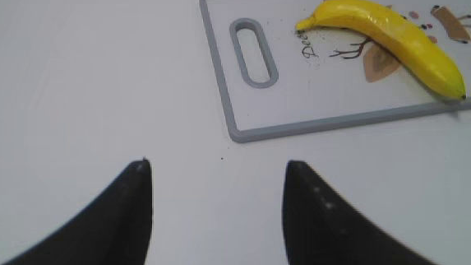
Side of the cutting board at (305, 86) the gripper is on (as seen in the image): left
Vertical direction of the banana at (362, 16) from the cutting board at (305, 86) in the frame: up
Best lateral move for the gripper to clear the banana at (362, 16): left.
